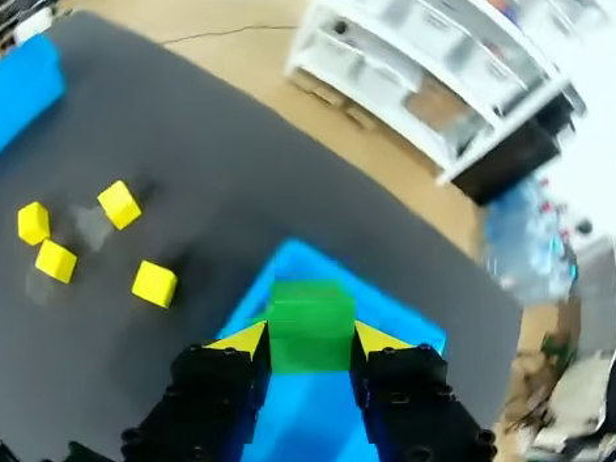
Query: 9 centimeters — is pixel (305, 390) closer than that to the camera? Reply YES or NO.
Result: NO
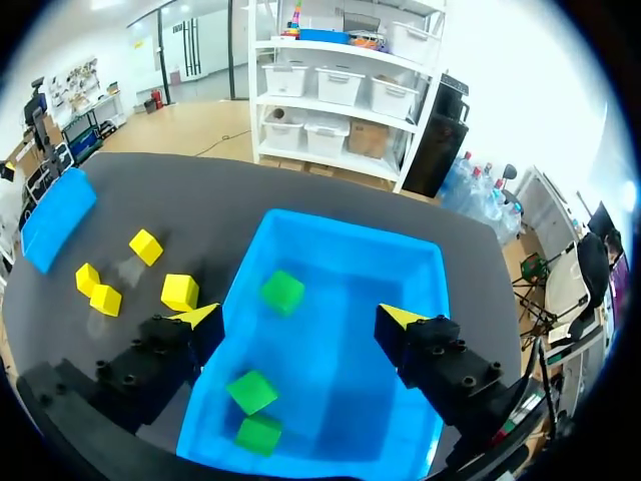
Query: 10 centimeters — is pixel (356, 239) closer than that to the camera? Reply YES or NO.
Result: NO
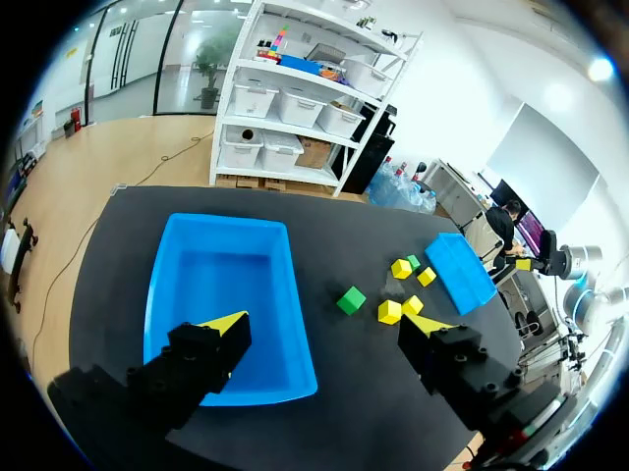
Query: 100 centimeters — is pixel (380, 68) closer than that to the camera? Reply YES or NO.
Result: NO
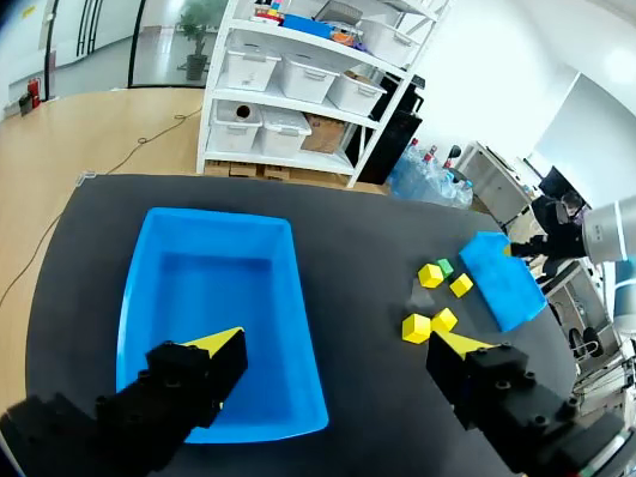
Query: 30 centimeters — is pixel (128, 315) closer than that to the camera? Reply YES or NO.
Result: YES
